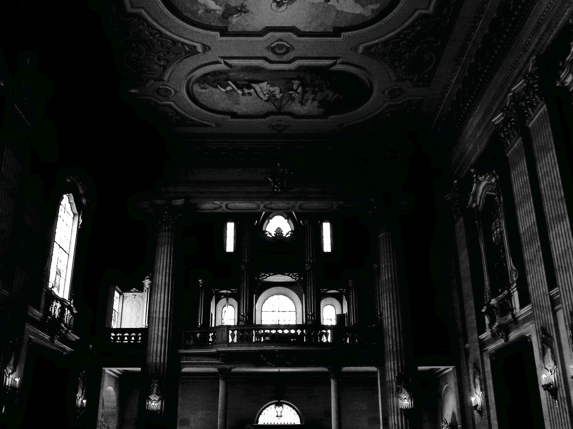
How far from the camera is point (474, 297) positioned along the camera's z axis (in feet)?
51.8

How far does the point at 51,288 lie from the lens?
14143mm

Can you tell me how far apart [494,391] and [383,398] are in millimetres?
3493

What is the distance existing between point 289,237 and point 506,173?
349 inches

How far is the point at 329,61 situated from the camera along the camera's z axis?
15.6m

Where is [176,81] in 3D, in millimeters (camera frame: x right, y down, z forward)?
(-2984, -3553, 16281)

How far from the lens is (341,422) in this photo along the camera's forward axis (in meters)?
18.2

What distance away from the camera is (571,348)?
34.1 feet

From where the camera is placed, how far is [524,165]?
499 inches

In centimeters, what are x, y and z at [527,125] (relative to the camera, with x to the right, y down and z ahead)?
(508, -184, 1271)

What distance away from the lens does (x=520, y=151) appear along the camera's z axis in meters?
12.9

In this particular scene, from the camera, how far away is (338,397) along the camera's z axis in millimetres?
17580

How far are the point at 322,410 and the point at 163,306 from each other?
7021mm

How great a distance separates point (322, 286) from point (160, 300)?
20.5 feet

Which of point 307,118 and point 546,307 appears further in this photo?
point 307,118

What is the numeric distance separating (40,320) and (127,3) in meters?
7.36

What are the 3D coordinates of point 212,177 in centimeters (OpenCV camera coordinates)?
(-239, -116, 1920)

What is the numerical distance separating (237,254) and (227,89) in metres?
6.18

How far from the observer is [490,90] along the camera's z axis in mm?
14433
